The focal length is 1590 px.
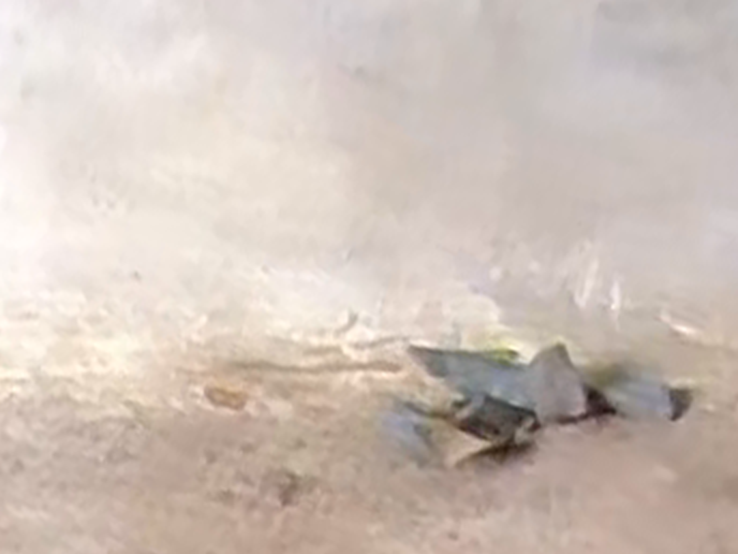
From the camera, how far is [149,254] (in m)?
1.553

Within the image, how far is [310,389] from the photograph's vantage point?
5.134ft

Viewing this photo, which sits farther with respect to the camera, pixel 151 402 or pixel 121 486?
pixel 151 402

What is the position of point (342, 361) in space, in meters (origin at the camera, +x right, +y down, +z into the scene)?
(-0.027, 0.083, 1.565)

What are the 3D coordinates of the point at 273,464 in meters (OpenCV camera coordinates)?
(-0.085, 0.167, 1.419)

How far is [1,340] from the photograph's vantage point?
1588mm

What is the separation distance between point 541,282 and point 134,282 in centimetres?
40.0

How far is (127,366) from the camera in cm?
158.8

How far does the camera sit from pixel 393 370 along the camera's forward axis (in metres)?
1.543

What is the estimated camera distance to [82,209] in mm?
1546

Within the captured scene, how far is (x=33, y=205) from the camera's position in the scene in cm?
154.7

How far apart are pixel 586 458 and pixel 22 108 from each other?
625 millimetres

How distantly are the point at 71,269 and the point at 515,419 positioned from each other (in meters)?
0.462

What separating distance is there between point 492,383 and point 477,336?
0.068 metres

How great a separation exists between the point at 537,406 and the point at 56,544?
17.88 inches

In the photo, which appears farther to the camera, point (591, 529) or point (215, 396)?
point (215, 396)

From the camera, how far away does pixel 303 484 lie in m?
1.399

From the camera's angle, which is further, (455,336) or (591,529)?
(455,336)

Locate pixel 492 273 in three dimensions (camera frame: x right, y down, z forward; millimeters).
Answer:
(117, -3, 1514)

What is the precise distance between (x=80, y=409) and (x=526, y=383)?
431 mm

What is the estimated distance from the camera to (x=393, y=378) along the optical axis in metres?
1.540
